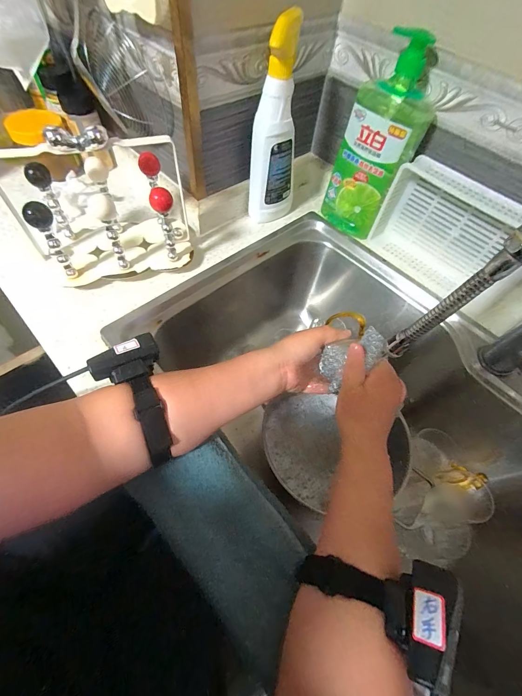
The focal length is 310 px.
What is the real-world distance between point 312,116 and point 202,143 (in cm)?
23.6

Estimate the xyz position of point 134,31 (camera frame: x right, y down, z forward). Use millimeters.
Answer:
(-156, -388, 379)

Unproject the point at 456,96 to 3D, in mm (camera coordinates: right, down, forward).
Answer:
(261, -335, 411)

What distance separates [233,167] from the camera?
51.0cm

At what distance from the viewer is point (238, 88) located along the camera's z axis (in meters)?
0.42

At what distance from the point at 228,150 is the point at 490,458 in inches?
25.66

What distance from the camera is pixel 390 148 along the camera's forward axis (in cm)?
44.4

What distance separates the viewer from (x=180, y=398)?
30.9 cm

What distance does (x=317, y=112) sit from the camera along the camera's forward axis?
1.818 feet

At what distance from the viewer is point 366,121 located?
1.454 ft

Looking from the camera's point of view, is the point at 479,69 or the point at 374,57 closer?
the point at 479,69

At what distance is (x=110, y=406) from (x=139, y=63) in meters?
0.45

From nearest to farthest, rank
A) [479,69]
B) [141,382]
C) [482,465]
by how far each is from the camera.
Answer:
1. [141,382]
2. [479,69]
3. [482,465]

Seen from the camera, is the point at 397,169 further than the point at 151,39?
Yes

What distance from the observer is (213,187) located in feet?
1.69

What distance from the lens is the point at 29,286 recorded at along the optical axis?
1.443ft

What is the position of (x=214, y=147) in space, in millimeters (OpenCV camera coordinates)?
(-71, -304, 468)

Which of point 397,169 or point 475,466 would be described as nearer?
point 397,169

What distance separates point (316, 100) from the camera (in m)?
0.54

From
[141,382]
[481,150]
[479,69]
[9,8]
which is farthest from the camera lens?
[481,150]

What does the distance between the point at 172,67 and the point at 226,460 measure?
18.67 inches

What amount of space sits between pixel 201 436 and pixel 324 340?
0.616 feet

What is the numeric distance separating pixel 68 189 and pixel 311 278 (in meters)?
0.46
